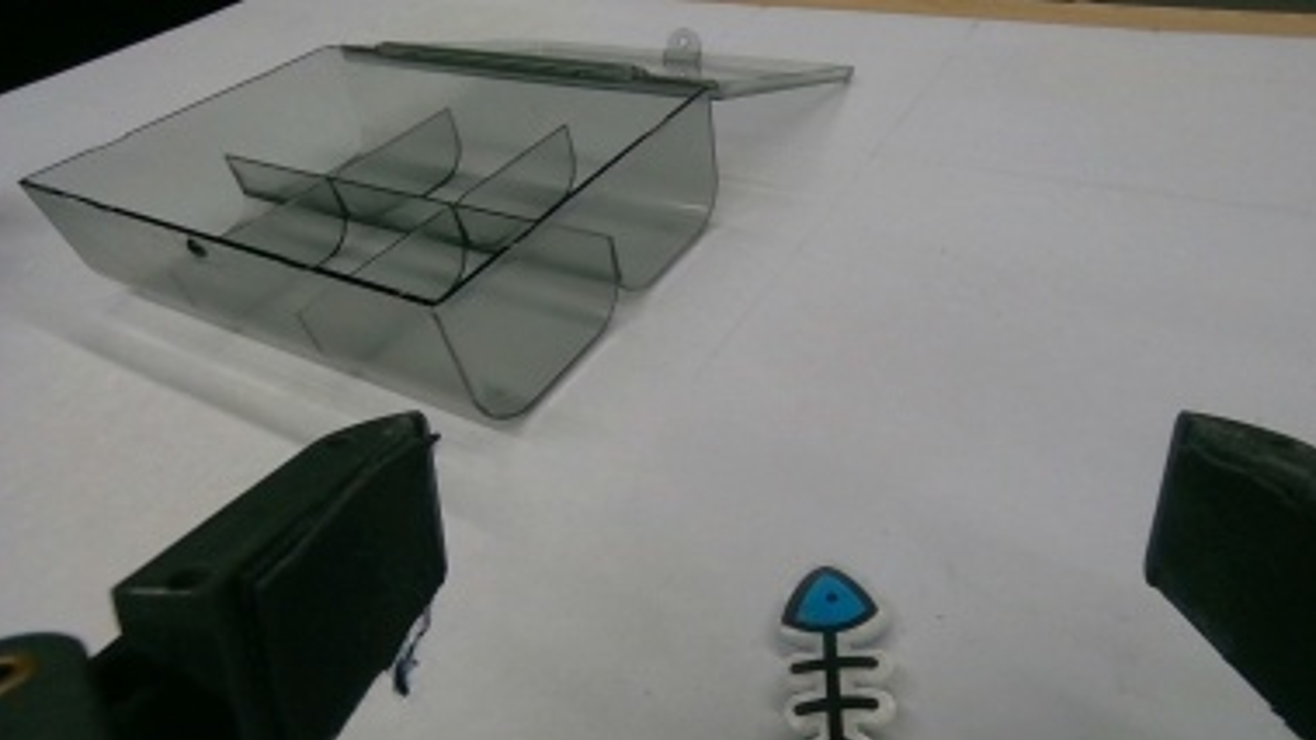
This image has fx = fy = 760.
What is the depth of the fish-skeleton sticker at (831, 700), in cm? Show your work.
Physical span ≈ 1.6 cm
Endpoints: (793, 700), (890, 700)
Span in the image = 890 − 793 = 97 px
Depth = focal length × physical span / span in the image = 760 × 1.6 / 97 = 12.5 cm
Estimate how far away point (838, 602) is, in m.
0.145
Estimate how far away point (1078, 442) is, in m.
0.173
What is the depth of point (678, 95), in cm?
24.2
